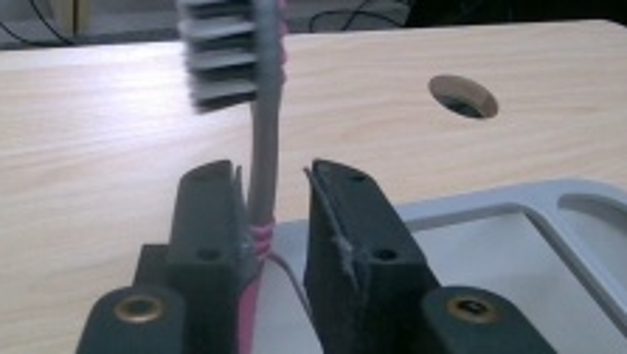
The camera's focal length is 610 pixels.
Looking at this photo, is the grey holder at (603, 245) farther from the camera than point (212, 37)?

Yes

Would you say point (361, 60) lies more than 90 centimetres from where the camera is?

No

i need the depth for point (572, 268)
No need to be exact.

17 centimetres

What distance is there between the grey holder at (603, 245) and point (437, 192)? No need to be exact.

17 centimetres

Range to point (9, 203)? No need to be exact.

27 centimetres

Estimate how far from the lens point (32, 265) is. No need to be exact.

25 centimetres

